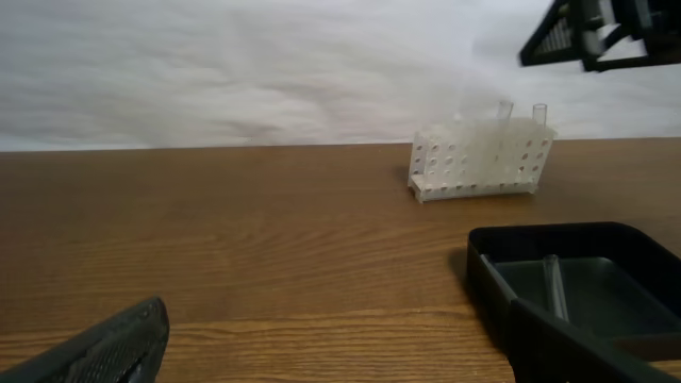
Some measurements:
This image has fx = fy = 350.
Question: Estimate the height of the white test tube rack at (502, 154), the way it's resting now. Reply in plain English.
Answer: I'd say 9.6 cm.

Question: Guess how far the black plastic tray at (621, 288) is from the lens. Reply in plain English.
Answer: Its depth is about 33.8 cm.

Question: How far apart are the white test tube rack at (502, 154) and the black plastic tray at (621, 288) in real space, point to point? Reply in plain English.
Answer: They're about 20.0 cm apart.

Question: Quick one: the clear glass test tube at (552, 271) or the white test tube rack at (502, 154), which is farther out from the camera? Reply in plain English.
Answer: It's the white test tube rack.

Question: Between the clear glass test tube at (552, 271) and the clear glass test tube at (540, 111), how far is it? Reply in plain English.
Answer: Best guess: 39.5 cm.

